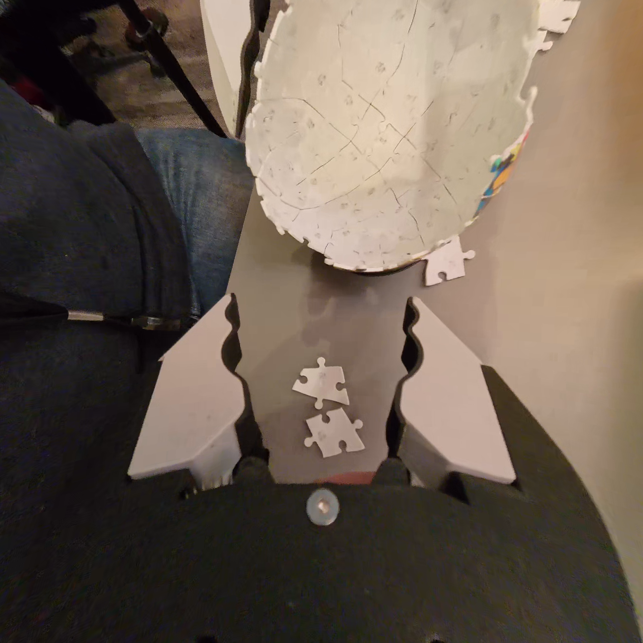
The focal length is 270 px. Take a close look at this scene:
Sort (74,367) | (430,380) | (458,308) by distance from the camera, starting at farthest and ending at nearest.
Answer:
(458,308), (74,367), (430,380)

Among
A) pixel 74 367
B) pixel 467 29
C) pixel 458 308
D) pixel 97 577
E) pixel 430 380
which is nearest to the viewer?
pixel 97 577

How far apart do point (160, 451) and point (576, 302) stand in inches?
8.54

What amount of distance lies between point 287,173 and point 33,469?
0.191m

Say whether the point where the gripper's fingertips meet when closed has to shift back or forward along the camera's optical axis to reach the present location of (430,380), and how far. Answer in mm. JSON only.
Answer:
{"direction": "back", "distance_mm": 71}

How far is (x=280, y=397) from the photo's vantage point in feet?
0.635

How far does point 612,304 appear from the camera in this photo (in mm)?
156

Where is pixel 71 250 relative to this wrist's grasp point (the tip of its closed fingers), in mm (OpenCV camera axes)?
(-149, -27, 7)

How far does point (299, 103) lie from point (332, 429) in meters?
0.190

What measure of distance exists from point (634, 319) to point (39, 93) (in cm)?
187.4

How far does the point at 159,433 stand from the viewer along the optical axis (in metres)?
0.066

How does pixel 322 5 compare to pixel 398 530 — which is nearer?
pixel 398 530

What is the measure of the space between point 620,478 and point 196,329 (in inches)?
8.75

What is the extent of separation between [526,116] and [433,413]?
0.357ft

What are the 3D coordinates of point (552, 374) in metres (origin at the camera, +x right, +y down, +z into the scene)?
(0.134, 0.031, 0.157)

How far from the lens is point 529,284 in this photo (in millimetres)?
169

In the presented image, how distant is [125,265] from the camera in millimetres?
191

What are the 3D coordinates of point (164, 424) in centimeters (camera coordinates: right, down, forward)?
(-3.9, 2.6, 6.8)

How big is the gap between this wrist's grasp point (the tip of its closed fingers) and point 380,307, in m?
0.055

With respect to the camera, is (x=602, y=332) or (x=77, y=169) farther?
(x=77, y=169)

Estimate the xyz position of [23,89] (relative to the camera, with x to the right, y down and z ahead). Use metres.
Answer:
(-1.159, -0.903, 1.051)

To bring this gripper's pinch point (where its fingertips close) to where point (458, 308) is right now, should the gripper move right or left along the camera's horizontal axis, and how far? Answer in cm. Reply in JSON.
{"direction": "right", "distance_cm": 8.9}

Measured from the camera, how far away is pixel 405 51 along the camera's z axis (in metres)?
0.131

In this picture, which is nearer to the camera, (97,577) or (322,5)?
(97,577)

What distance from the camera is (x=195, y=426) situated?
0.068 meters

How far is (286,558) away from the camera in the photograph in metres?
0.043

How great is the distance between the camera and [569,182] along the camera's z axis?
0.174 m
